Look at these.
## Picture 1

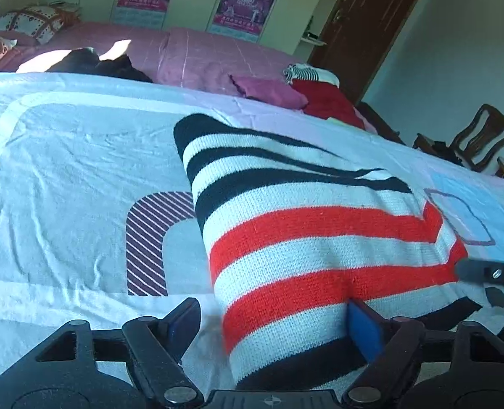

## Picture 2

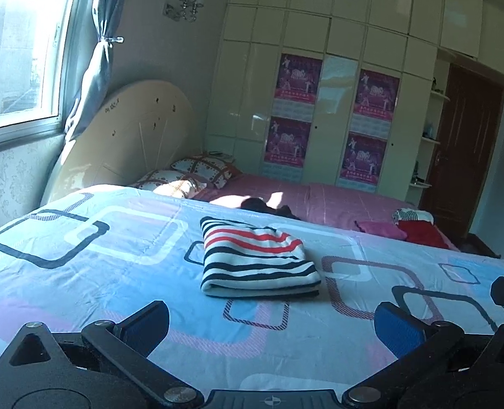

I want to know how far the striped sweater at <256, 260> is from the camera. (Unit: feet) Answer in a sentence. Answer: It's roughly 2.0 feet from the lens.
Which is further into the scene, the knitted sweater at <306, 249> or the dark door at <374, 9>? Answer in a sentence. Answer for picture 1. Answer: The dark door lies farther out.
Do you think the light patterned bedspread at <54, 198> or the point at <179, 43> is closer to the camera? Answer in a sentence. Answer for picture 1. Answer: The light patterned bedspread at <54, 198> is closer.
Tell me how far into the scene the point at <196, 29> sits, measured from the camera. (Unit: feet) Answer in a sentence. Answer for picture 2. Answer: It's roughly 7.2 feet from the lens.
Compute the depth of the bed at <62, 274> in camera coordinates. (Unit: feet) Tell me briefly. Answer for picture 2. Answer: Maybe 1.7 feet.
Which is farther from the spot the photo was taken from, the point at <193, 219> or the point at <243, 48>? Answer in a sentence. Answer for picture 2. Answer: I'd go with the point at <243, 48>.
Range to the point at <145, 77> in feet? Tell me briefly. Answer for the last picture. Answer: About 5.6 feet from the camera.
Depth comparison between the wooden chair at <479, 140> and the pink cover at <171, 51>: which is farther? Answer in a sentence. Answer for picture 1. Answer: The wooden chair lies farther out.
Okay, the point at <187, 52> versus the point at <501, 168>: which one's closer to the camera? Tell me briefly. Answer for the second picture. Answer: Looks like the point at <187, 52>.
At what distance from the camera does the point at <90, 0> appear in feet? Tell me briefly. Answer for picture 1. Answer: Close to 5.6 feet.
